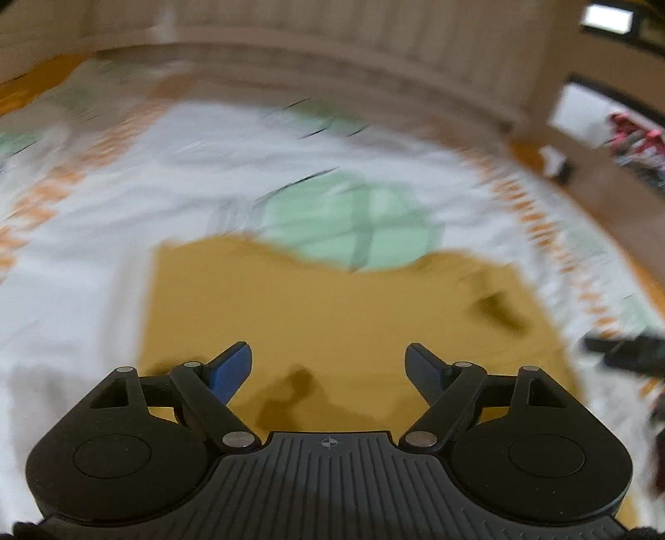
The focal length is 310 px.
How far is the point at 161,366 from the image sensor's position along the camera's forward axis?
0.577 ft

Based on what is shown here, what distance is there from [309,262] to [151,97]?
67.7 centimetres

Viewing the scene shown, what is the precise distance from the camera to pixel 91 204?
0.281m

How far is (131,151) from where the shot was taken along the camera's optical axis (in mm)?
408

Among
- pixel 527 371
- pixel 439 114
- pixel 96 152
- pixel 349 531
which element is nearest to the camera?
pixel 349 531

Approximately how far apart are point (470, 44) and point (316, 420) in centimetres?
131.1

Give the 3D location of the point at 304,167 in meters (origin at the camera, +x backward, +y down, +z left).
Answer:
(-0.454, -0.170, 0.037)

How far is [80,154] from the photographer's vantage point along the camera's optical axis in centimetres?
36.3

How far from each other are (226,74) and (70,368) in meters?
0.995

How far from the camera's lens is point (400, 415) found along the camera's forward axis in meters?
0.192

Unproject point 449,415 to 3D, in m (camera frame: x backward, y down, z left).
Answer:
(-0.069, 0.035, -0.031)

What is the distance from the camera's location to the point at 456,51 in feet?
2.835

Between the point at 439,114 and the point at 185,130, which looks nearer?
the point at 185,130

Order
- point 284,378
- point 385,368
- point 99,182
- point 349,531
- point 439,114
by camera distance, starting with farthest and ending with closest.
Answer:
point 439,114 > point 99,182 > point 385,368 > point 284,378 > point 349,531

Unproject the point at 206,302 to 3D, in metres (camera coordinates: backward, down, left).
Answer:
(-0.226, 0.019, 0.094)

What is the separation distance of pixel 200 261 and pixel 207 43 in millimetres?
959

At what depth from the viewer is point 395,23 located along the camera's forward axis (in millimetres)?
793

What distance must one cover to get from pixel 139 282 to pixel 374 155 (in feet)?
1.557

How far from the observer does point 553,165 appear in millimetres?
929

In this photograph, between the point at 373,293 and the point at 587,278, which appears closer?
the point at 373,293

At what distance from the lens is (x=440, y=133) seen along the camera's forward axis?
0.866 meters

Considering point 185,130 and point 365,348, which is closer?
point 365,348

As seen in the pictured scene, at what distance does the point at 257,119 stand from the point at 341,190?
0.358 m
